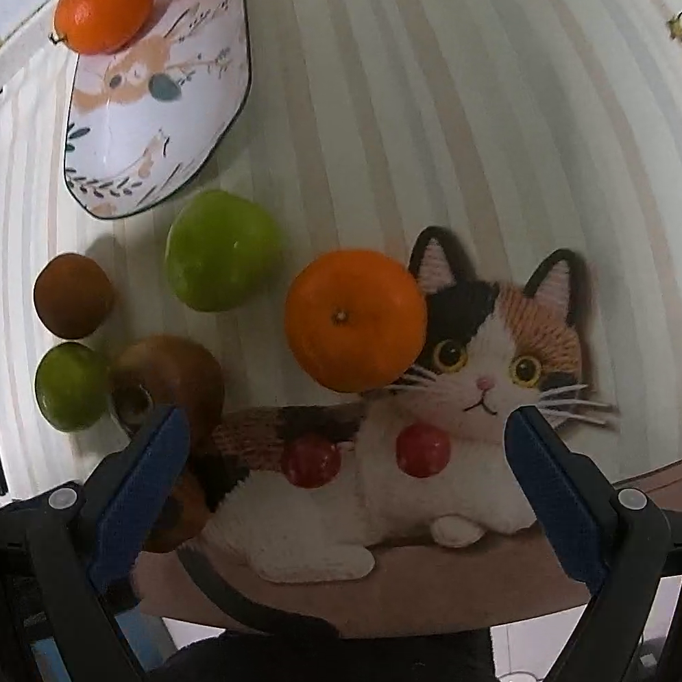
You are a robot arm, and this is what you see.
Measured side to side, is the orange larger than 4 inches?
[A] No
[B] Yes
[A] No
Which sits in front relative to the camera, the oval plate or the cat-shaped mat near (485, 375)?
[A] the oval plate
[B] the cat-shaped mat
[B] the cat-shaped mat
